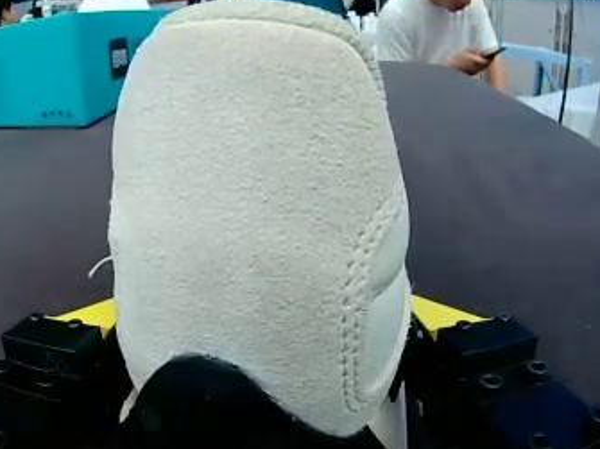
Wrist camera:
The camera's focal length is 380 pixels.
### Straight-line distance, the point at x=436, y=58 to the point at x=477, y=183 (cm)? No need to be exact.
111 centimetres.

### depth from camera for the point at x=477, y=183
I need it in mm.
283 millimetres.

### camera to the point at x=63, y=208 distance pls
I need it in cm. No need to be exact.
23 centimetres.

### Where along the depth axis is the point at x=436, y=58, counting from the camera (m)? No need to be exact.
1.19 metres.

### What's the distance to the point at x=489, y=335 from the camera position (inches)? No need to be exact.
3 inches.

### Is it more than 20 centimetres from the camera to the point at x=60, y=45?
Yes.

